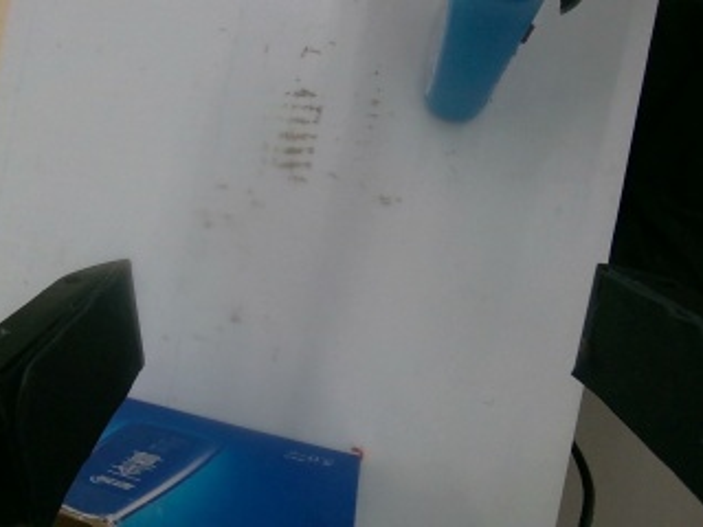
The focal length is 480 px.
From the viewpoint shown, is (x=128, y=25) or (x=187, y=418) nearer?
(x=187, y=418)

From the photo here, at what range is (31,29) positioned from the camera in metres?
0.38

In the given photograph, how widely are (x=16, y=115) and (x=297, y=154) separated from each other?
0.794 feet

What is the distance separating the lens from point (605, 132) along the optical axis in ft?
1.17

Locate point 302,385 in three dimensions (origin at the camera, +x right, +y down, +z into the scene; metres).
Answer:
(-0.038, 0.092, 0.357)

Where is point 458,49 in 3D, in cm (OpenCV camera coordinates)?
(5.6, -11.4, 25.9)

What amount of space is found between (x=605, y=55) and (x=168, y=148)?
1.091 feet

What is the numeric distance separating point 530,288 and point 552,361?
0.05 metres

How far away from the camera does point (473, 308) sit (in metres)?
0.35

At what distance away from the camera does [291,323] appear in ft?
1.18

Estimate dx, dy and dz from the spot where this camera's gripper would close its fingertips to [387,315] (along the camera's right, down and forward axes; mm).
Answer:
(26, 31, 243)

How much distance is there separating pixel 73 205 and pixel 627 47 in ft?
1.43

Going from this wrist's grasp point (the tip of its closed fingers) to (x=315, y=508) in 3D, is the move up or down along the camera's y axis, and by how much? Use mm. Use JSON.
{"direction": "down", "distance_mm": 128}

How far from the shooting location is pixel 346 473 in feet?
1.04

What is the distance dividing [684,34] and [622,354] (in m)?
0.46

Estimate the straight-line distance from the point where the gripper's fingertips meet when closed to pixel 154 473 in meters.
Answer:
0.21

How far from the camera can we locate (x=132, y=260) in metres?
0.37

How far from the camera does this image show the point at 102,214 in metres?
0.37

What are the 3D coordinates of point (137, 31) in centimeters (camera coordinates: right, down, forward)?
(-17.4, -18.8, 37.2)

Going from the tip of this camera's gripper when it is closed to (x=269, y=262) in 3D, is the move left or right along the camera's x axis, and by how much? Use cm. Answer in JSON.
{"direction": "left", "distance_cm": 6.3}

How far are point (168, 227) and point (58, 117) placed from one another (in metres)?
0.13

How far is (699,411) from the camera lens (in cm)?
7.1

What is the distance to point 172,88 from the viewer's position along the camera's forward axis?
369 millimetres
